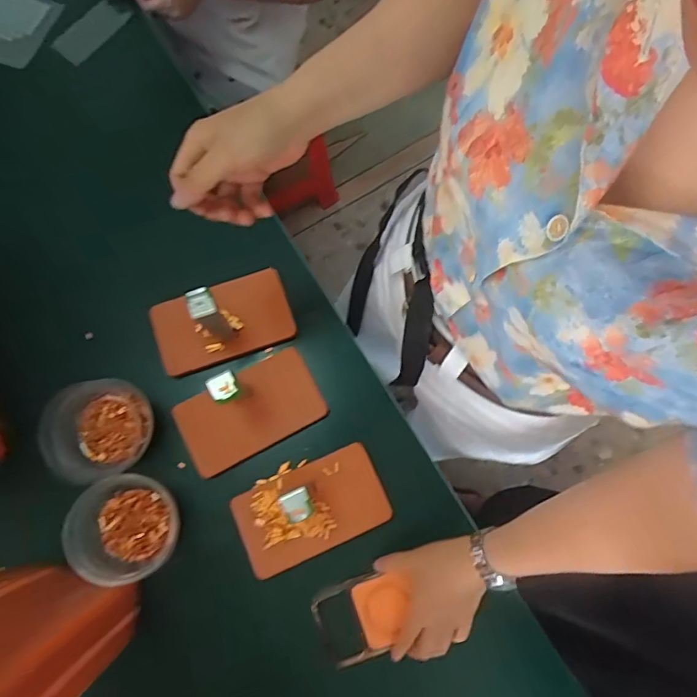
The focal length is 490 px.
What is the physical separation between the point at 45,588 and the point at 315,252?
1.02 meters

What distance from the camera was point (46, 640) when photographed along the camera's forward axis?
48.4cm

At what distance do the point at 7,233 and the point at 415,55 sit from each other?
75.9 centimetres

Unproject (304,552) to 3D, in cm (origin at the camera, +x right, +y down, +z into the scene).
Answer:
(-5.1, 23.5, 56.0)

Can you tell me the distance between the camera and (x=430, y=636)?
50.3 cm

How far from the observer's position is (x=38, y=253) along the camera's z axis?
0.84 metres

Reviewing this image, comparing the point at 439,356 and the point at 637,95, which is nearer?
the point at 637,95

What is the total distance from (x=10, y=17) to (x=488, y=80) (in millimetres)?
912

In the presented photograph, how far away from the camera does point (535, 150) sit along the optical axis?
0.719 ft

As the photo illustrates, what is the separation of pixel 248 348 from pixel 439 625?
0.38 metres

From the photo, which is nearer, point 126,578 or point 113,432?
point 126,578

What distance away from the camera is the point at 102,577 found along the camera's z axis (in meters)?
0.51

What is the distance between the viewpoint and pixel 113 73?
2.595 feet

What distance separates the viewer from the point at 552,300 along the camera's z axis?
9.13 inches

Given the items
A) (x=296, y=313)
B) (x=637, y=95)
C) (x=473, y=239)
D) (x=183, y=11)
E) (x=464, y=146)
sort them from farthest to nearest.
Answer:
(x=183, y=11)
(x=296, y=313)
(x=473, y=239)
(x=464, y=146)
(x=637, y=95)

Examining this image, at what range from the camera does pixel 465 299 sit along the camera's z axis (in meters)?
0.34

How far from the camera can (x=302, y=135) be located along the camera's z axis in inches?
15.67

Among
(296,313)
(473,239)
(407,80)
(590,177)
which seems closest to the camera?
(590,177)

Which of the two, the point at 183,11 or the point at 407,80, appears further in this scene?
the point at 183,11

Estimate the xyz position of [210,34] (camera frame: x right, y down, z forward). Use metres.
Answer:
(-0.231, -0.526, 0.814)

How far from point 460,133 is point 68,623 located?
571mm

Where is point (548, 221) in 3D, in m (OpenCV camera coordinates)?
(0.093, -0.059, 0.227)

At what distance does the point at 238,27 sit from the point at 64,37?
268 mm
